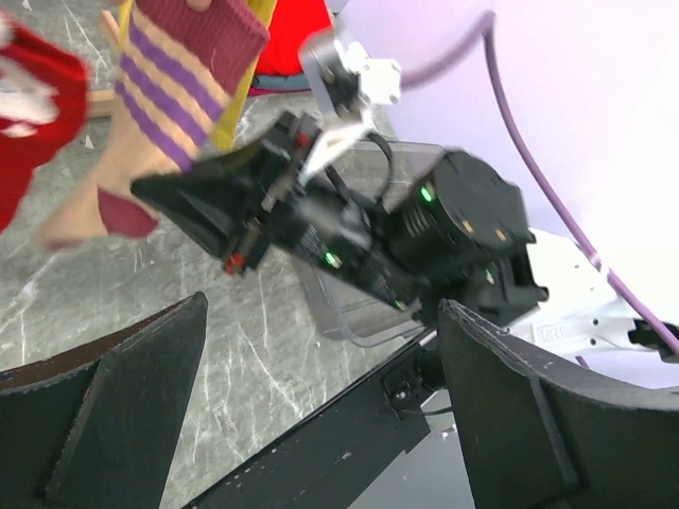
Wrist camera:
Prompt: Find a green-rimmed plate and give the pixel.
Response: not in the image

Prompt: How much further from the lens than the striped sock at (x=175, y=74) is point (x=592, y=296)?
Response: 2.7in

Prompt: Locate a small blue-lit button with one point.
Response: not in this picture

